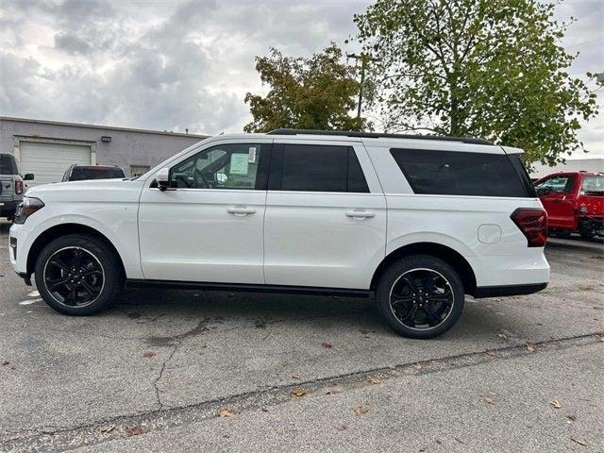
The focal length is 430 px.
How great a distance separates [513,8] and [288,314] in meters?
11.2

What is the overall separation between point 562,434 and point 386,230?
2077 mm

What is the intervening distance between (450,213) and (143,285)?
10.3 ft

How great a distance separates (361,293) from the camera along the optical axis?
4281mm

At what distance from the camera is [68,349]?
371cm

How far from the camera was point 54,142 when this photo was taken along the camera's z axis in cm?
1911

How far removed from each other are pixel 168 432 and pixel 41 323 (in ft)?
8.15

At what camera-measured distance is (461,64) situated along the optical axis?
1185 centimetres

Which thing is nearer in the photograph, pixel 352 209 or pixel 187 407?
pixel 187 407

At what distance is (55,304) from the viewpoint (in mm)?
4457

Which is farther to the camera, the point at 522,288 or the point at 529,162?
the point at 529,162

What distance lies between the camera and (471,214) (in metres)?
4.11

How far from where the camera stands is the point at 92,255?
438cm

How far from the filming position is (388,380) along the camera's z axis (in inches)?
134

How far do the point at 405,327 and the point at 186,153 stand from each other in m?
2.77

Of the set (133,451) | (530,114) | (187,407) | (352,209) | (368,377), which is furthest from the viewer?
(530,114)

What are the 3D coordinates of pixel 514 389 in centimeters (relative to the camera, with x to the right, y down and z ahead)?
(165, 126, 335)

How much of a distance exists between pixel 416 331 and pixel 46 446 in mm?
3152

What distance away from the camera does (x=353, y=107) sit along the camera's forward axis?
19625mm

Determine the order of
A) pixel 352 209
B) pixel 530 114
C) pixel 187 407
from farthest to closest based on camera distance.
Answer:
pixel 530 114
pixel 352 209
pixel 187 407

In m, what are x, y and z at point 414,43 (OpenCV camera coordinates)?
(3.34, -5.41, 12.84)

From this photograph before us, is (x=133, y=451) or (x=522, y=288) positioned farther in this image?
(x=522, y=288)

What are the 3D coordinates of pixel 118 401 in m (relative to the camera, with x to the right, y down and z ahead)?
(-1.24, 1.18, 2.93)
